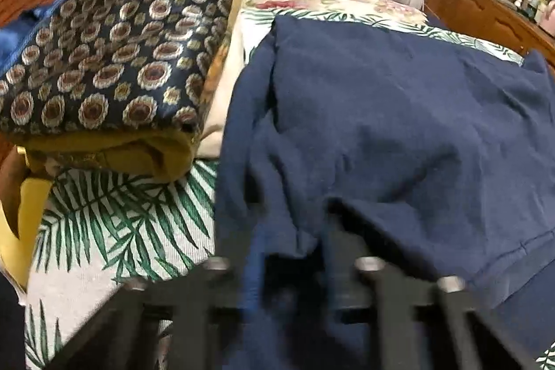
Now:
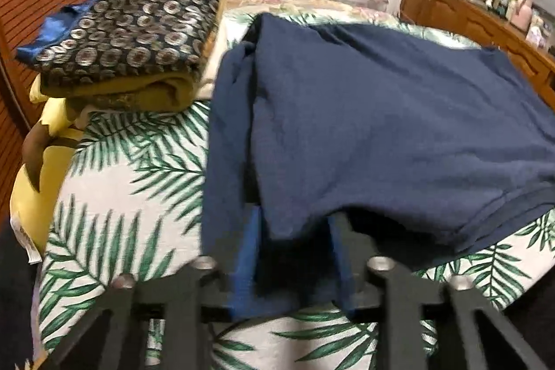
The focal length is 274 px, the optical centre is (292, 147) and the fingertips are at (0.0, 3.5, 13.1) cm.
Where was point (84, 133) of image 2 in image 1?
[50, 196]
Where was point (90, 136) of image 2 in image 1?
[54, 208]
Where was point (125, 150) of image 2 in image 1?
[98, 240]
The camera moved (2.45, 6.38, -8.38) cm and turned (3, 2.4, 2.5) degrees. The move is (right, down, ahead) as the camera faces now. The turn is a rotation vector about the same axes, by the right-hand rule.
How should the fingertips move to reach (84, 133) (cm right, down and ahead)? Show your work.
In image 1: (50, 196)
Lens distortion: too large to triangulate
Depth by eye ≈ 20.6 cm
Right of the camera ≈ -19.9 cm
Down from the camera ≈ -1.4 cm
Offset = (right, down, depth) - fingertips = (-19.9, -1.4, 20.6) - (0.0, 3.5, 13.1) = (-19.9, -4.9, 7.5) cm
Between the fingers? no
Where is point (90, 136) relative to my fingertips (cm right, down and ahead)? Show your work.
In image 1: (54, 208)
Lens distortion: too large to triangulate
Depth by eye ≈ 20.3 cm
Right of the camera ≈ -18.8 cm
Down from the camera ≈ -1.0 cm
Offset = (right, down, depth) - fingertips = (-18.8, -1.0, 20.3) - (0.0, 3.5, 13.1) = (-18.8, -4.5, 7.2) cm
Between the fingers? no
